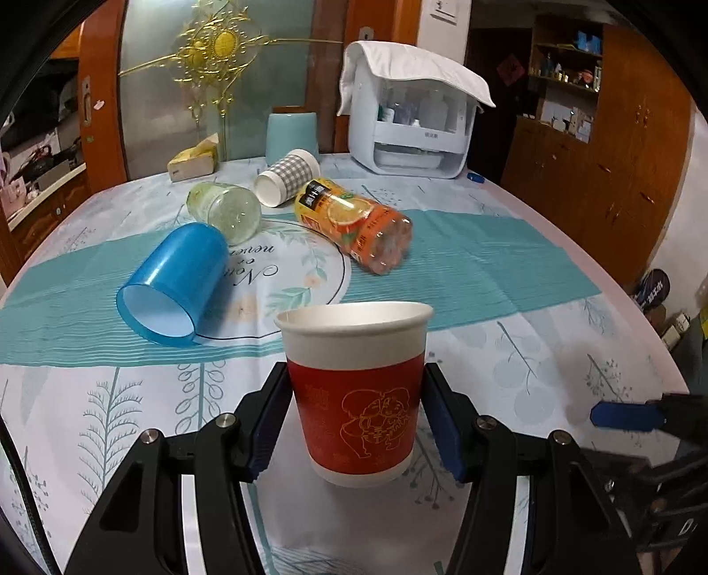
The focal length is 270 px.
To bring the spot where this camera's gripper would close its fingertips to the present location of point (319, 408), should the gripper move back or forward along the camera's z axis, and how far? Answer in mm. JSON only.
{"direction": "back", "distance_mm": 37}

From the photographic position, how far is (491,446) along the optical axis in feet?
0.207

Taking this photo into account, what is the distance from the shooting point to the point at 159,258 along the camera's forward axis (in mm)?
162

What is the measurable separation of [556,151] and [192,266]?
2139 millimetres

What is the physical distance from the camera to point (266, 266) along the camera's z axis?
10.18 inches

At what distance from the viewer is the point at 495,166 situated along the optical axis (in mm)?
1837

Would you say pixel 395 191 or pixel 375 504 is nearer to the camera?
pixel 375 504

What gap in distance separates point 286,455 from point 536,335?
0.240 meters

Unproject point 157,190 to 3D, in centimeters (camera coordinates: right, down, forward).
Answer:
(-40.3, -22.7, 42.2)

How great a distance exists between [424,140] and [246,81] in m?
0.463

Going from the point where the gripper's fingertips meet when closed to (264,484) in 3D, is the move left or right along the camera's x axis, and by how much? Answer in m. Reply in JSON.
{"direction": "left", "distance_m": 0.047}

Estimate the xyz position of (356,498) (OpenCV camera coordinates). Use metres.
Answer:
(0.002, 0.107, 0.118)

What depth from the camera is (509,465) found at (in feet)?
0.179

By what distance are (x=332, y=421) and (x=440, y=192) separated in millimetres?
501

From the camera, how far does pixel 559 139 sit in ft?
3.979

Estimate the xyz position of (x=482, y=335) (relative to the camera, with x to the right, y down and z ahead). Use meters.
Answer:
(0.114, 0.031, 0.217)

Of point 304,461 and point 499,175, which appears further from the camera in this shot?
point 499,175

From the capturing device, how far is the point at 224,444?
0.216ft

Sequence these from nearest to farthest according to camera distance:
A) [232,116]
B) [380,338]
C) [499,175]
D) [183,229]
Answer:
[380,338]
[183,229]
[232,116]
[499,175]

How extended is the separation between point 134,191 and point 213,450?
25.37 inches

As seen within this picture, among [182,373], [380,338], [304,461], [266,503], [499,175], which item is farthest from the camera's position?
[499,175]

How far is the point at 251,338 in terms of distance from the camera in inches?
7.58

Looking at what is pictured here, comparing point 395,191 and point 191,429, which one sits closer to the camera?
point 191,429

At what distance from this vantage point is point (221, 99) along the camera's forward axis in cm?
47.9

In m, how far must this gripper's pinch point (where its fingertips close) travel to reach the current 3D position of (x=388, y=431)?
0.041

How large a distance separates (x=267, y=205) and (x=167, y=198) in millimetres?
221

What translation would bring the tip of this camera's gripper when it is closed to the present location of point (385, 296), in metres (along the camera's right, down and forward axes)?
(0.030, -0.038, 0.112)
